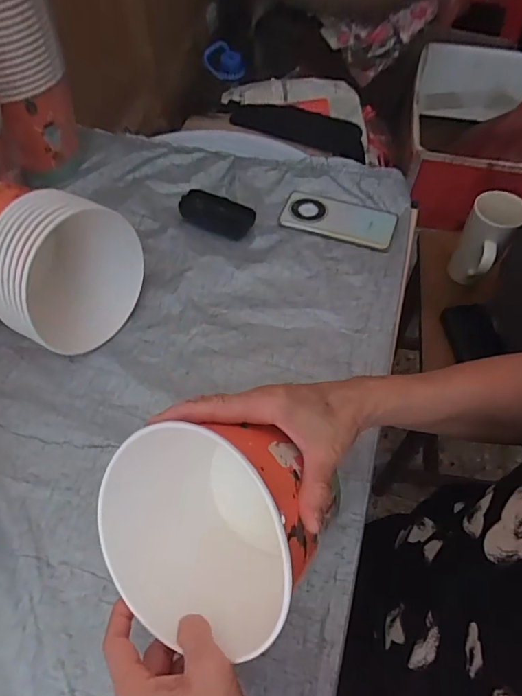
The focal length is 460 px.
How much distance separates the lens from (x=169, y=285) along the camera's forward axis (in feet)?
2.01

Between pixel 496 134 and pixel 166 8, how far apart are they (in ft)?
3.06

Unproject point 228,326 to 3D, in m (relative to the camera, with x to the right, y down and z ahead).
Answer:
(-0.042, -0.024, 0.577)

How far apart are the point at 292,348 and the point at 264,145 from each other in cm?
46.3

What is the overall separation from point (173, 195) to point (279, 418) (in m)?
0.50

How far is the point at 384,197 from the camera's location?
0.73 metres

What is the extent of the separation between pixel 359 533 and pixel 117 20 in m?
1.07

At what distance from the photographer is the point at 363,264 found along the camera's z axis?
652 millimetres

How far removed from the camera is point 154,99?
3.843 feet

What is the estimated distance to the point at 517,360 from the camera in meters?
0.42

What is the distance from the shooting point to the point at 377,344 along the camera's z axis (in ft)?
1.86

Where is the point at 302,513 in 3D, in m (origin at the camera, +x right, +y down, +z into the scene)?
(0.027, 0.110, 0.293)

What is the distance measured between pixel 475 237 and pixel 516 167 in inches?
20.53

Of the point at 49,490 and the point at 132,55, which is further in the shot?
the point at 132,55

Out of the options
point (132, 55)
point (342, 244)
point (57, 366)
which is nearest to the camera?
point (57, 366)

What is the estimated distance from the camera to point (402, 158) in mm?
1193

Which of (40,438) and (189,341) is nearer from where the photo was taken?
(40,438)

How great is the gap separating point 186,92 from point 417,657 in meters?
1.26

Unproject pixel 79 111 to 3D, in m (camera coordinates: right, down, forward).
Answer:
(-0.418, -0.534, 1.099)

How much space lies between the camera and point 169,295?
0.60 metres

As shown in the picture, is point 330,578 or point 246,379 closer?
point 330,578

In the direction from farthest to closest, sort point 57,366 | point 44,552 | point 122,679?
1. point 57,366
2. point 44,552
3. point 122,679

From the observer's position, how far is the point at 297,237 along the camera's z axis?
26.56 inches
